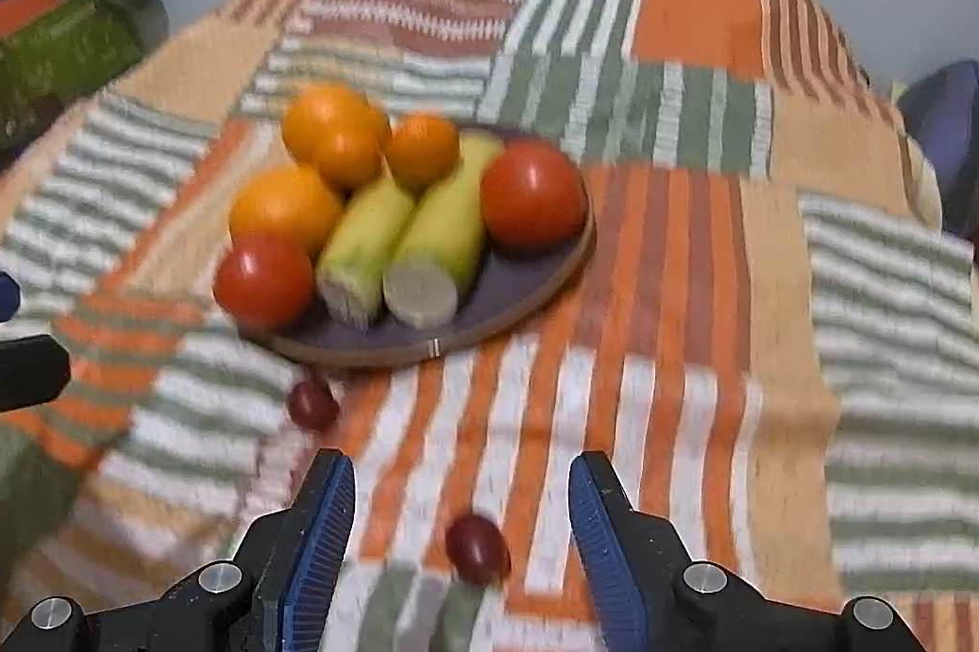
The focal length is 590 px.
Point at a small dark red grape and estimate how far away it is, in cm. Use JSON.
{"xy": [476, 546], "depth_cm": 17.5}
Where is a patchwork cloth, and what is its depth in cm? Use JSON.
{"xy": [791, 371], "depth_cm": 21.5}
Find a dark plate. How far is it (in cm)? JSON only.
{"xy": [513, 286], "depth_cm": 26.2}
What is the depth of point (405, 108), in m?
0.428
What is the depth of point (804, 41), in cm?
42.3
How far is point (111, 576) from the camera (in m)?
0.185
